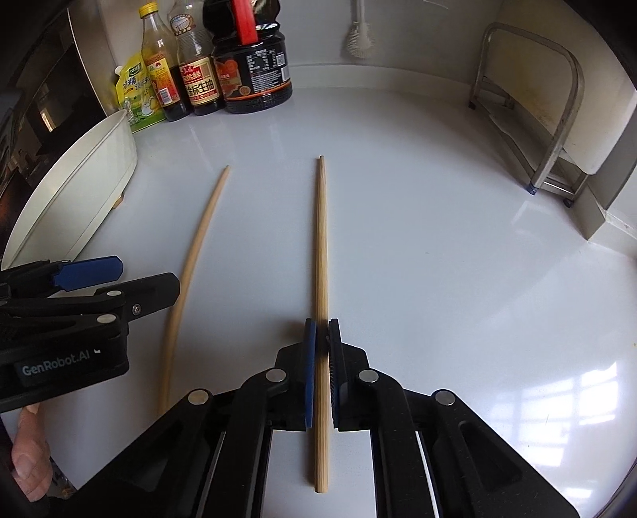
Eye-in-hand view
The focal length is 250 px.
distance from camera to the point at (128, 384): 4.5 inches
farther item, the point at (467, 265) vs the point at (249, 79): the point at (249, 79)
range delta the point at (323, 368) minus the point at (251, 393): 2.1 inches
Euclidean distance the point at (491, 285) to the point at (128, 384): 9.9 inches
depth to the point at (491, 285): 5.2 inches
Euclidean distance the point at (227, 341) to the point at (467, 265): 6.2 inches
